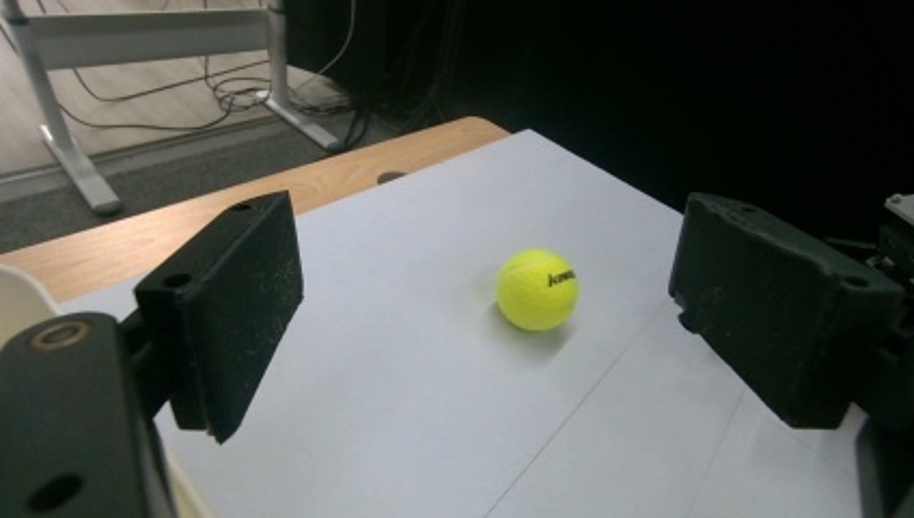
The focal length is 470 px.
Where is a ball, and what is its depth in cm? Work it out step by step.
Position in the image: (537, 288)
Edge pixels: (494, 290), (578, 290)
Apparent size = 578 − 494 = 84 px
Actual size ≈ 6.6 cm
Distance = focal length × actual size / apparent size = 470 × 6.6 / 84 = 36.9 cm
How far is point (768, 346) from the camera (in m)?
0.08
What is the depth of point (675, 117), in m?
1.13
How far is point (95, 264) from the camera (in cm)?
38.0
